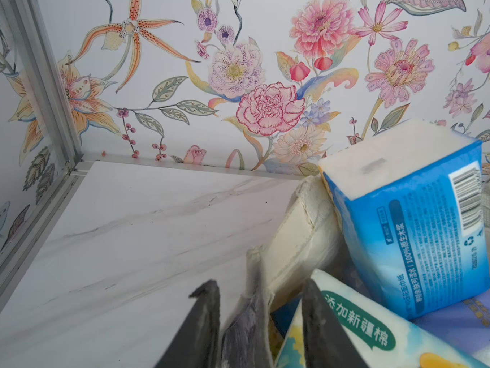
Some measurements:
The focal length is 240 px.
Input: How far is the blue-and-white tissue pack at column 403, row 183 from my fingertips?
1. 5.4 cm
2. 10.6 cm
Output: 2
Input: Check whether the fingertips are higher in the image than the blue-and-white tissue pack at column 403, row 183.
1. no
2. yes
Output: 1
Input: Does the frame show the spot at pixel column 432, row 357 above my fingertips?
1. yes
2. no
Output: 2
